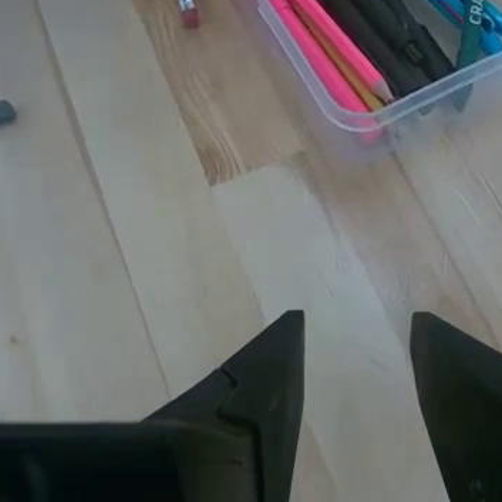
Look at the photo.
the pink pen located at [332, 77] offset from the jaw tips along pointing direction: 0.12 m
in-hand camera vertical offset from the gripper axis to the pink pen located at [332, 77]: Up by 0.06 m
